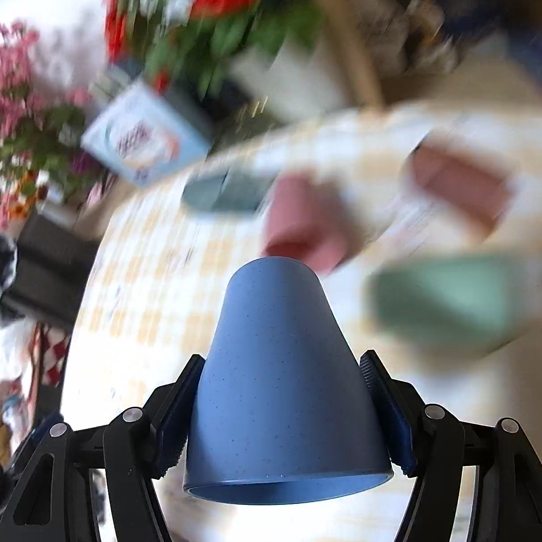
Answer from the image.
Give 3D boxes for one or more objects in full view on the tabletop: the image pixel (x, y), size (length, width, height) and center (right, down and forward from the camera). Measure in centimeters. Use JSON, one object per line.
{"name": "dark teal object", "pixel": [471, 300], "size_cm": [10.0, 5.1, 6.7], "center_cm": [11.6, 2.3, 16.0]}
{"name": "pink cup", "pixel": [305, 224], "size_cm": [8.4, 6.9, 6.6], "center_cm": [3.0, -4.8, 25.1]}

